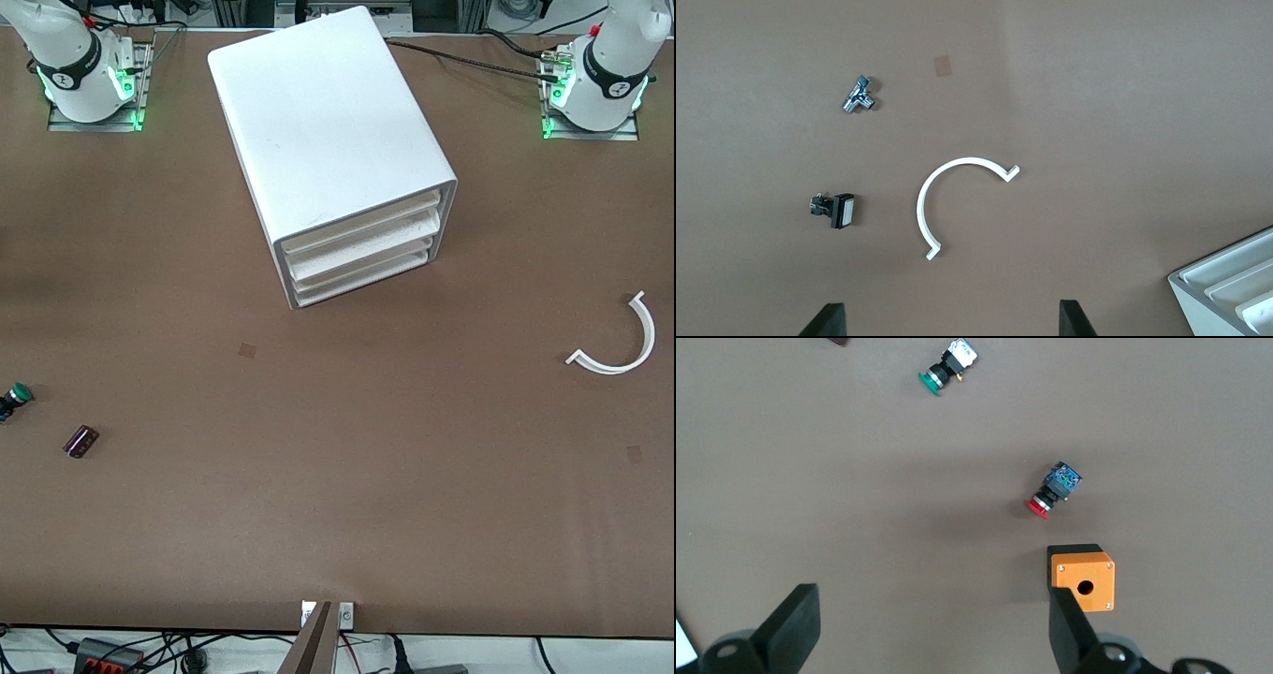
> You're trying to reach the orange box at (1082, 577). Move left or right?
Right.
> How much further along its pointing direction must the tool tip go to reach the level of the orange box at (1082, 577)?
33.8 centimetres.
